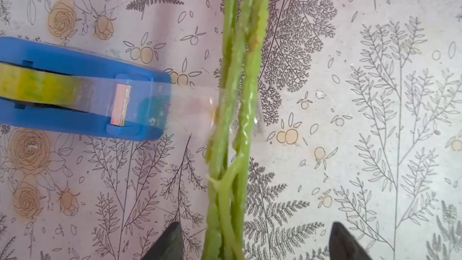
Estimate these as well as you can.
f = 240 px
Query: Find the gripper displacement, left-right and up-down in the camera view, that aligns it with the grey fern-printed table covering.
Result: Right 10.1 centimetres, up 5.1 centimetres
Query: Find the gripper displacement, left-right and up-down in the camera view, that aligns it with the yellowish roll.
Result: Left 13.8 centimetres, up 3.0 centimetres
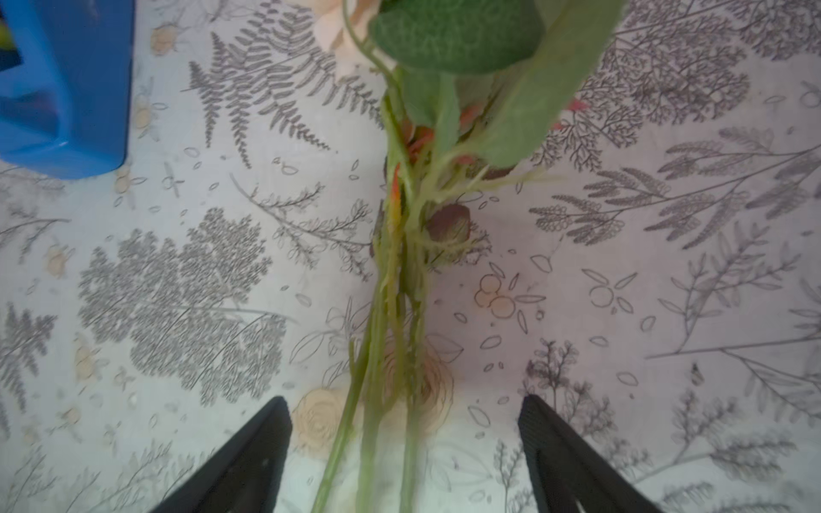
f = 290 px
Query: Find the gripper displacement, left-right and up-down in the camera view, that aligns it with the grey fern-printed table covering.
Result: Right 8.6 centimetres, up 2.3 centimetres
